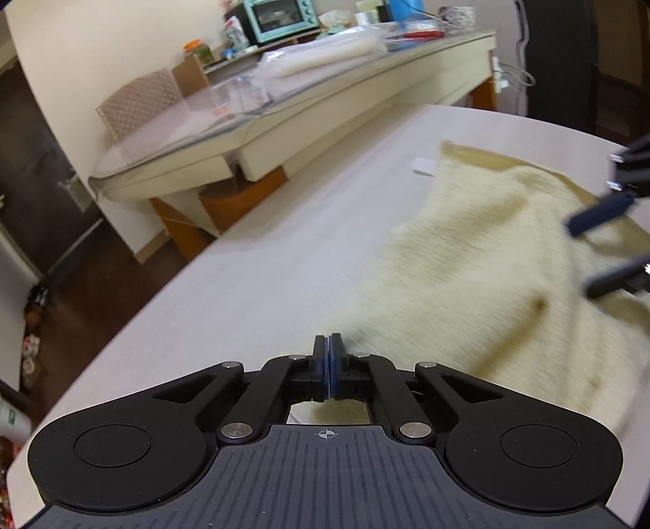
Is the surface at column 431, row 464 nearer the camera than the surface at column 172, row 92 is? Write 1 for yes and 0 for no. 1
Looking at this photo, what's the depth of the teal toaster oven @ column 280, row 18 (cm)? 129.0 centimetres.
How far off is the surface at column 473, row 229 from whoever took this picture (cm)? 19.2 centimetres.
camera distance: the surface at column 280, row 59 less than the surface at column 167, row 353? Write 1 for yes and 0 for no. 0
